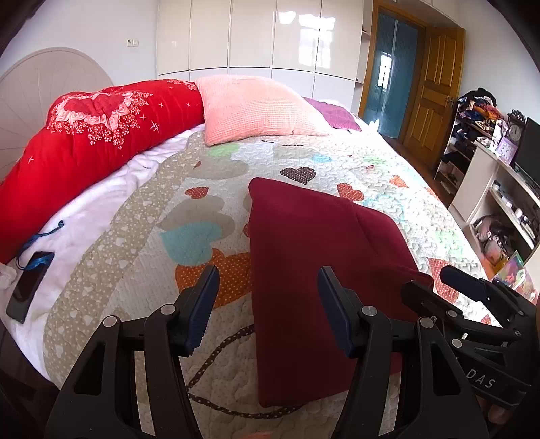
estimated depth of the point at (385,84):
225.9 cm
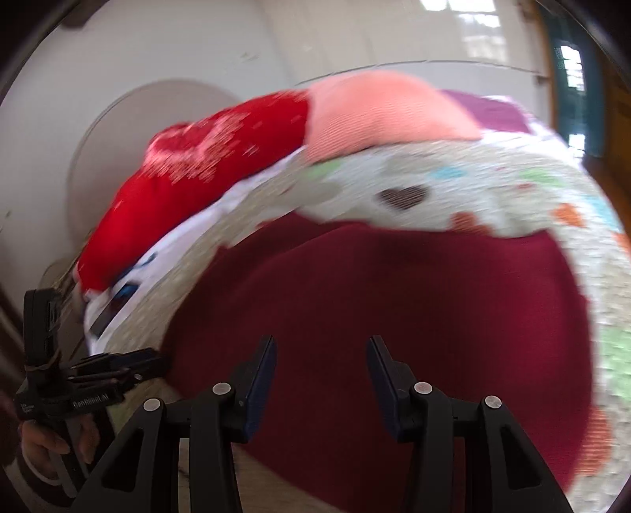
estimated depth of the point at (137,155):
101.1 cm
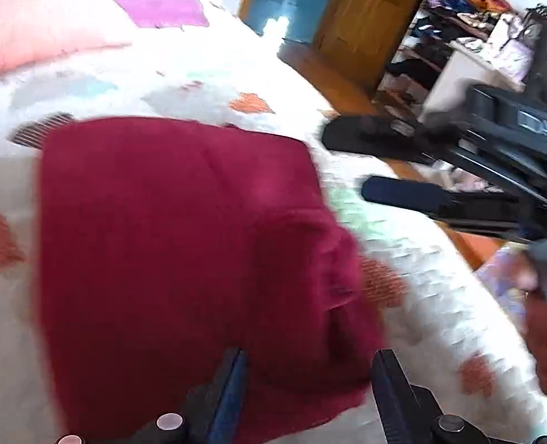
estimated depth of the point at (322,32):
287.6 cm
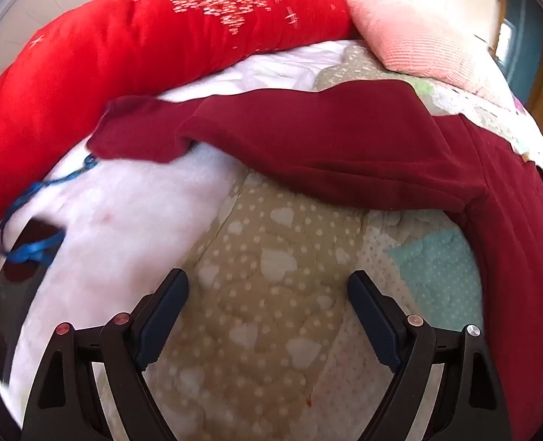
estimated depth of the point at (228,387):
7.4 cm
